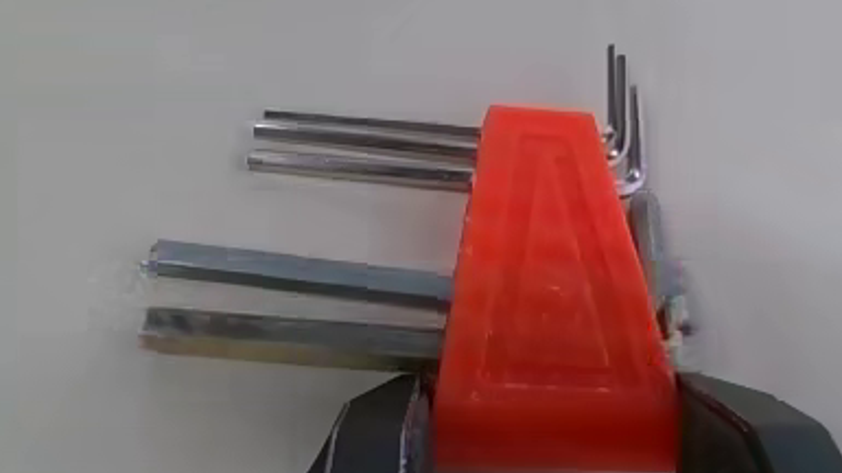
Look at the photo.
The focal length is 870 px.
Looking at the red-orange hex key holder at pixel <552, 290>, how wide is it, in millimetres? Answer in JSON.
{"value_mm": 22}
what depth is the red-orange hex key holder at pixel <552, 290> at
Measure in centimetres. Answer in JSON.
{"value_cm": 9.8}
